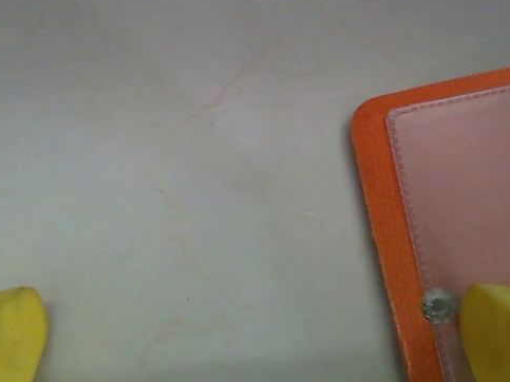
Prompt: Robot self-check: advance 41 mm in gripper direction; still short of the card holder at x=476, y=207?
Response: no

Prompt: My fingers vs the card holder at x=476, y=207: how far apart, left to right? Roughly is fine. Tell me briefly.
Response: Should be 58 mm to the right.

